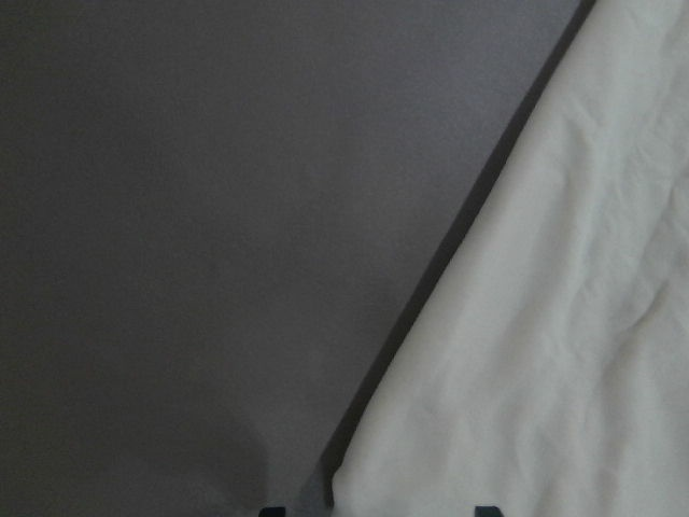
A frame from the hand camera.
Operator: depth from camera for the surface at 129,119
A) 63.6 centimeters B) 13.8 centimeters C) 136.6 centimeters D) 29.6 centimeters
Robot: B
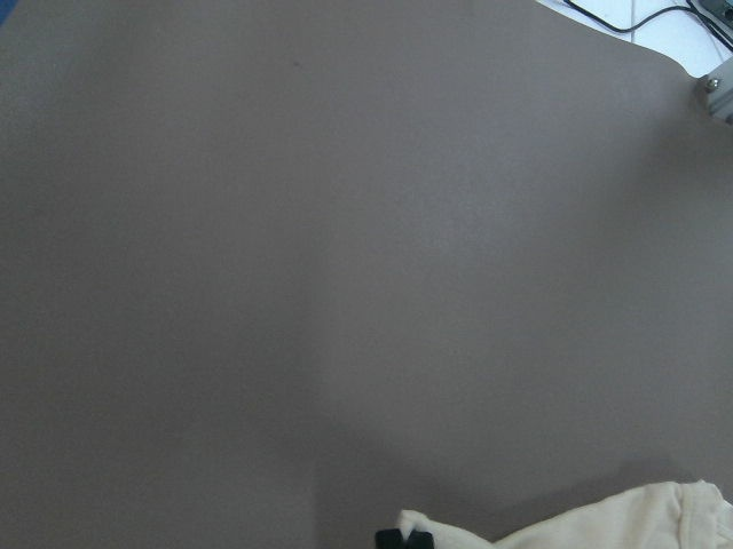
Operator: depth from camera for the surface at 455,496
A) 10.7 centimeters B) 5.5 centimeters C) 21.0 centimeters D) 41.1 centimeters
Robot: C
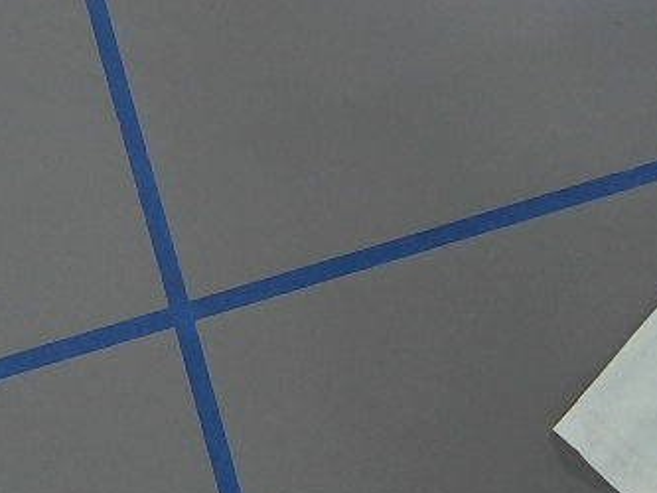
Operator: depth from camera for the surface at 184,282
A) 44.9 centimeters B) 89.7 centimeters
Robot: A
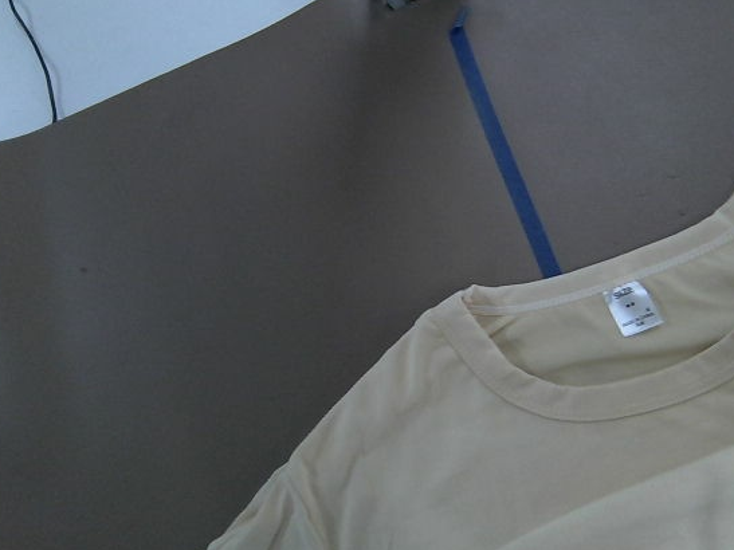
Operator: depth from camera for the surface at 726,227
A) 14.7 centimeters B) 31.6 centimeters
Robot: B
